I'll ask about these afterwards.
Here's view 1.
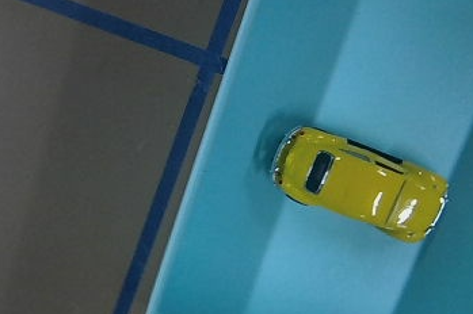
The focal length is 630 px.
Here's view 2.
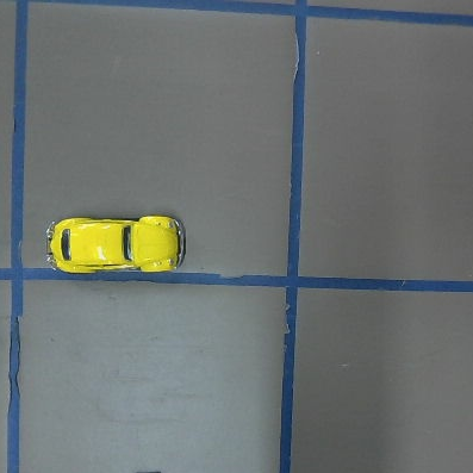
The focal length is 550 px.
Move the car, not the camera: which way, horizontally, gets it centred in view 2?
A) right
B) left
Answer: A
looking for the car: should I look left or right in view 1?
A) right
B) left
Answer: A
